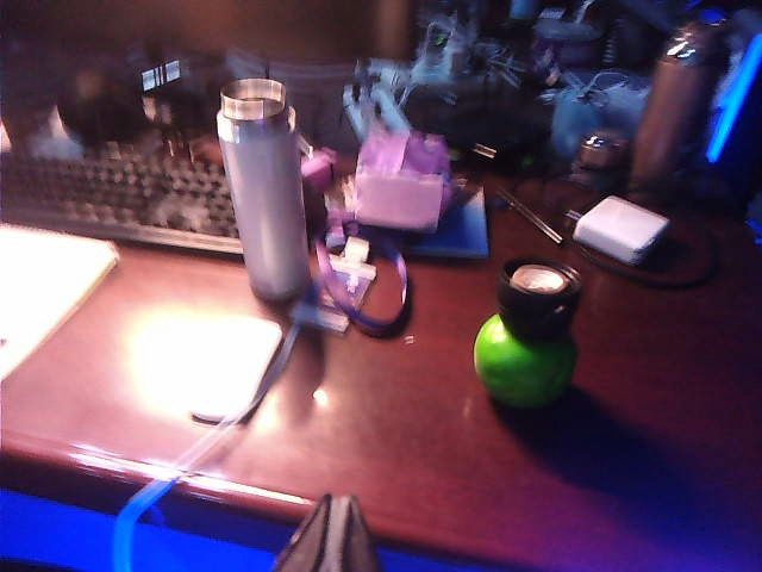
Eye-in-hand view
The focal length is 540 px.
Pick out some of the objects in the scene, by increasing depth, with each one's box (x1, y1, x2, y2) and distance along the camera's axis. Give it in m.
1. silver metal tumbler: [217, 79, 310, 300], 0.452 m
2. white paper notebook: [0, 223, 118, 380], 0.563 m
3. pink box: [355, 131, 452, 232], 0.592 m
4. purple wristband: [314, 235, 410, 337], 0.615 m
5. white power adapter: [573, 197, 669, 266], 0.622 m
6. brown thermos bottle: [629, 21, 727, 192], 0.626 m
7. blue book: [405, 191, 489, 259], 0.649 m
8. computer keyboard: [0, 153, 242, 254], 0.649 m
9. metal pen: [498, 187, 563, 244], 0.657 m

